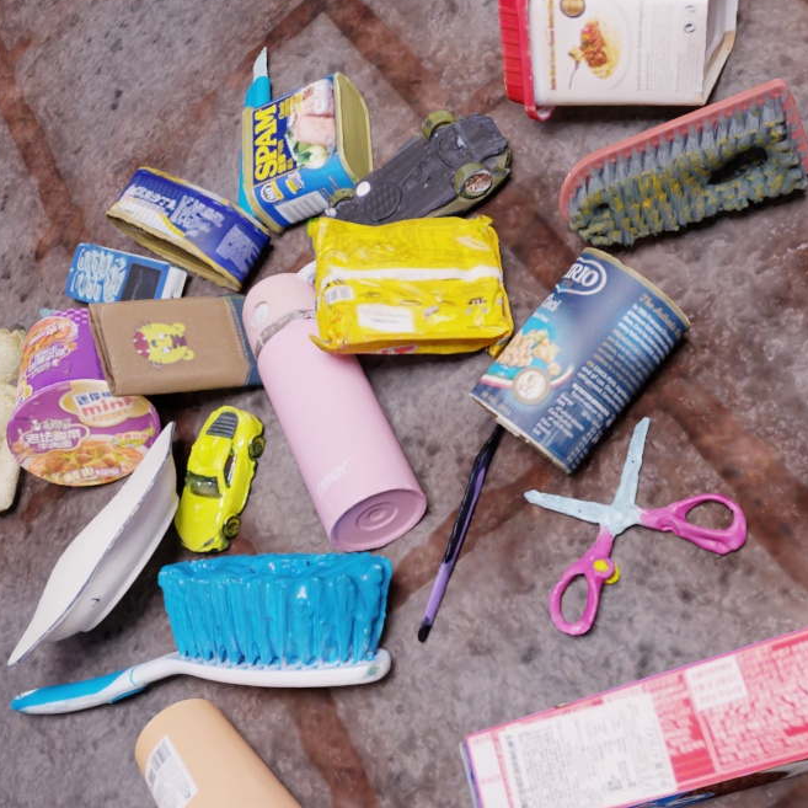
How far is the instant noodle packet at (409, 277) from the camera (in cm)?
72.4
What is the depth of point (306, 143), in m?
0.82
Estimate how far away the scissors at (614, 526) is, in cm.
63.0
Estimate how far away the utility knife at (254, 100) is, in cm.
91.5
